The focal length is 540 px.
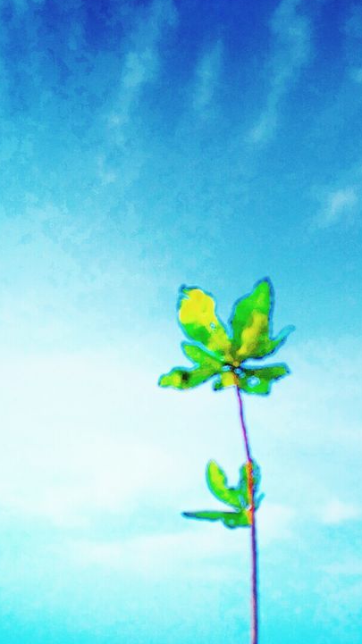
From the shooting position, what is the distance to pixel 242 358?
12.4 feet

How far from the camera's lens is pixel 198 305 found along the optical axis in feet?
12.7

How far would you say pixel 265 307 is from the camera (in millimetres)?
3686

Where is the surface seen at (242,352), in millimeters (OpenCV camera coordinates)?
(443, 236, 3742)

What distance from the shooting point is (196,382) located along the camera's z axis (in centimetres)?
390

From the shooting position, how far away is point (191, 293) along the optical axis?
154 inches

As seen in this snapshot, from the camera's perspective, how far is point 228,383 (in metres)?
3.86

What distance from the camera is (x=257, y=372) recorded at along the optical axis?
3.79 m

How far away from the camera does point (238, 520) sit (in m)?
3.40

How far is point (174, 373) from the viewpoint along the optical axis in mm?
3920
